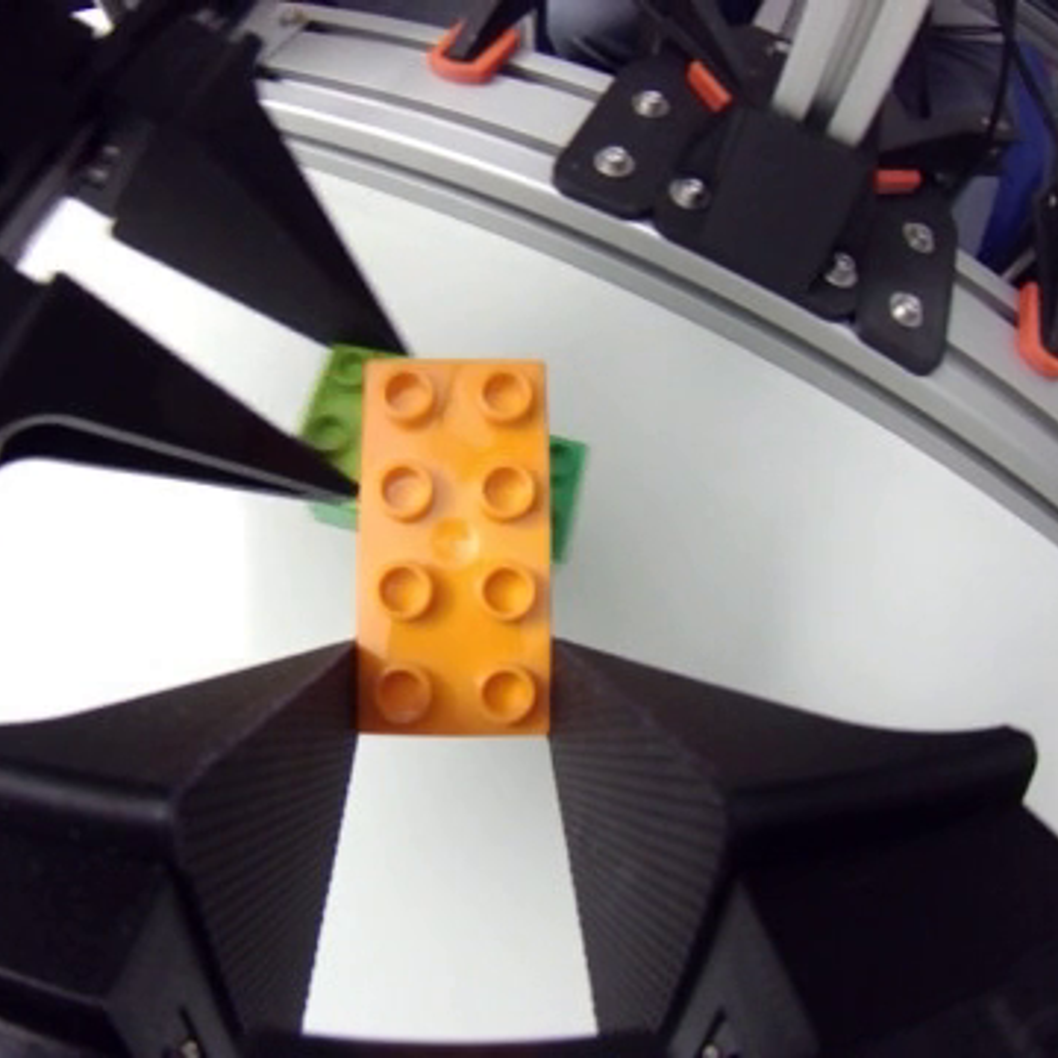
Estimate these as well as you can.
[INFO] required jaw opening for the orange brick at pixel 456,442: 3 cm.
[INFO] the orange brick at pixel 456,442 measured length: 6 cm.
[INFO] farther target (the orange brick at pixel 456,442, the green brick at pixel 333,424): The green brick.
